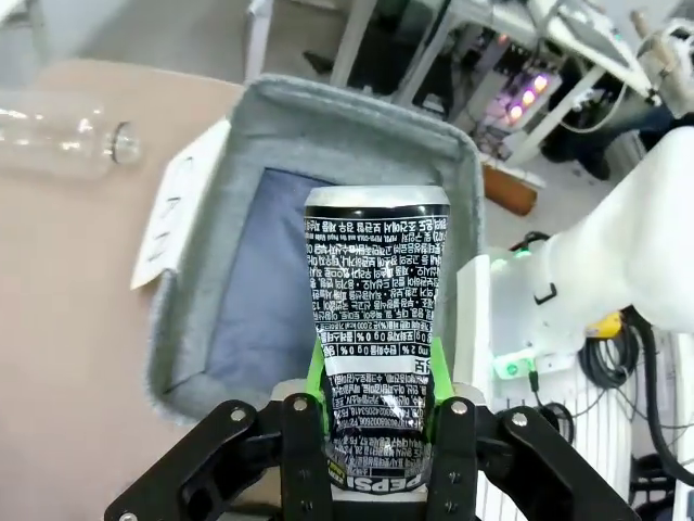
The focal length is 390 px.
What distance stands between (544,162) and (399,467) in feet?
6.44

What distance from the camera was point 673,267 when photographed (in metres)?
0.23

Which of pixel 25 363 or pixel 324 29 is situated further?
pixel 324 29

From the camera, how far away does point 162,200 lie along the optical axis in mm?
301

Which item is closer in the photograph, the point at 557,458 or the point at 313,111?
the point at 557,458

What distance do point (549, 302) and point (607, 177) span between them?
1.89 metres

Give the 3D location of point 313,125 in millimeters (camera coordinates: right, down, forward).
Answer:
(-32, -134, 357)

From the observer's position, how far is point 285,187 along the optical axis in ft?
1.25

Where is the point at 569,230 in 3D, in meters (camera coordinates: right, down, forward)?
(0.238, -0.038, 0.374)

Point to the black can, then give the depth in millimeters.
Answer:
(374, 282), 109 millimeters

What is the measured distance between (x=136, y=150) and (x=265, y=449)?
0.37m

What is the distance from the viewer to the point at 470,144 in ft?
1.13

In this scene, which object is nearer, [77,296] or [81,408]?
[81,408]

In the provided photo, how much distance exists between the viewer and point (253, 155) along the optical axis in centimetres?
37.2

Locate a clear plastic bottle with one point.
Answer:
(60, 135)

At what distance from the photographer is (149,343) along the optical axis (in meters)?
0.21

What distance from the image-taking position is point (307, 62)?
1567 millimetres

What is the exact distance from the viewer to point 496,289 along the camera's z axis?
0.49 metres
